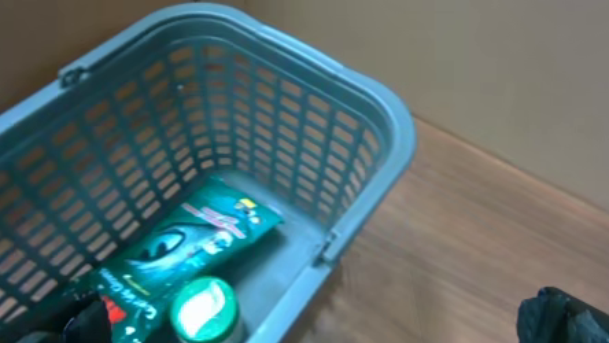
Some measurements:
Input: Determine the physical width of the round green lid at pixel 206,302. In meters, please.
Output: 0.06 meters
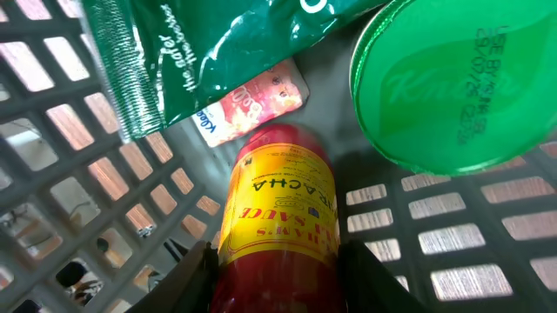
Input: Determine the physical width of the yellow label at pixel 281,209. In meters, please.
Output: 0.04 meters
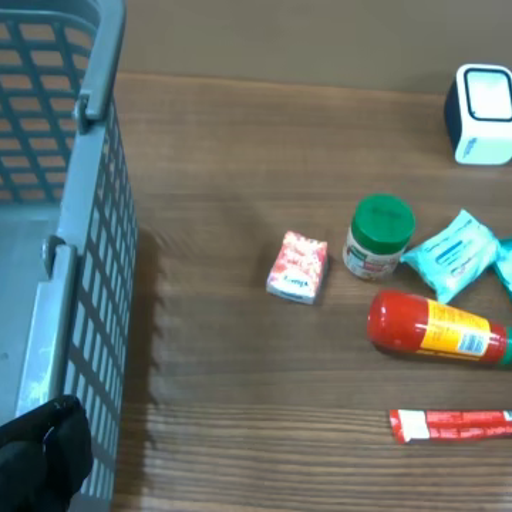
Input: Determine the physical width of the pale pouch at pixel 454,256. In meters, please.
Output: 0.07 meters
